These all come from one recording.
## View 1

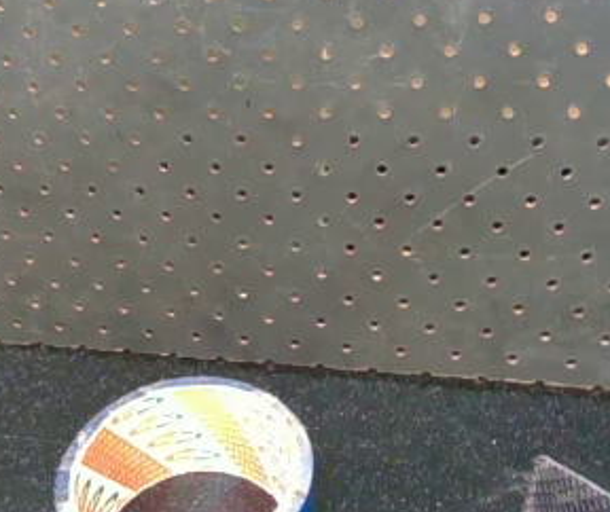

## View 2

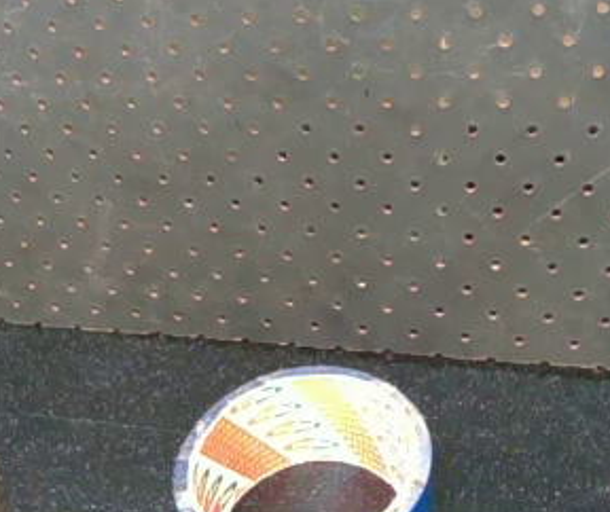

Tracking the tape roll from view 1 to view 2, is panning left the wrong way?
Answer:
yes
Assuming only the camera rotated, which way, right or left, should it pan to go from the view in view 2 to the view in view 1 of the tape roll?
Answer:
right
